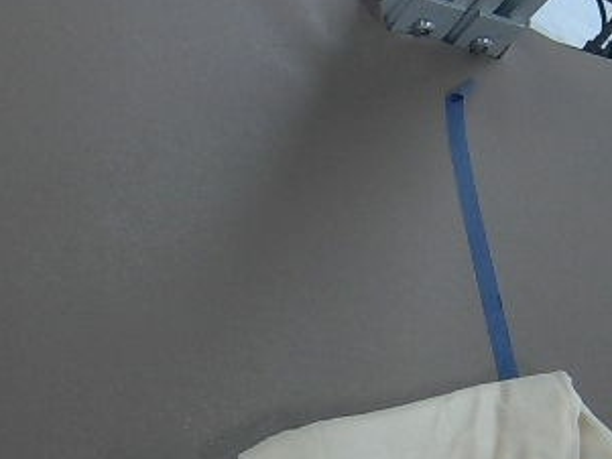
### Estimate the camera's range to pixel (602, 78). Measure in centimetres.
51 centimetres or so.

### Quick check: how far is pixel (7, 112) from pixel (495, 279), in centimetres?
Roughly 20 centimetres in a straight line.

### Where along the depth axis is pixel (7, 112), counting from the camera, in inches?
Roughly 13 inches from the viewpoint.

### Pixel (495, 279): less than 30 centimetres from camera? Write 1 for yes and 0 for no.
0

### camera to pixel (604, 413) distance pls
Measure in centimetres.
Looks like 39 centimetres.

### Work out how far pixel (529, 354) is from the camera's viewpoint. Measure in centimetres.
Somewhere near 38 centimetres.

